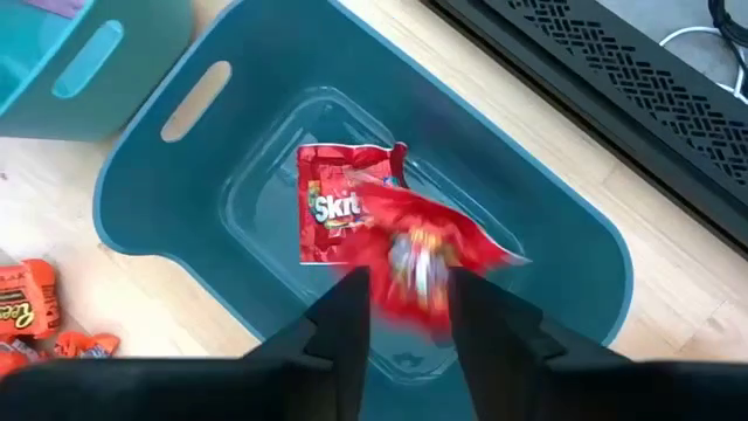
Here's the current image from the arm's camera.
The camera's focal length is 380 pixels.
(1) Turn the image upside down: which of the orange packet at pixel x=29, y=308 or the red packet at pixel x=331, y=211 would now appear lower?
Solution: The red packet.
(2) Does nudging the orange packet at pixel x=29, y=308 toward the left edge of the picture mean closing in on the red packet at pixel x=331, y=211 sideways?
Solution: No.
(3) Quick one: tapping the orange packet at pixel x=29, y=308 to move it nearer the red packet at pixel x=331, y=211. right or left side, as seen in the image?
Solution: Left.
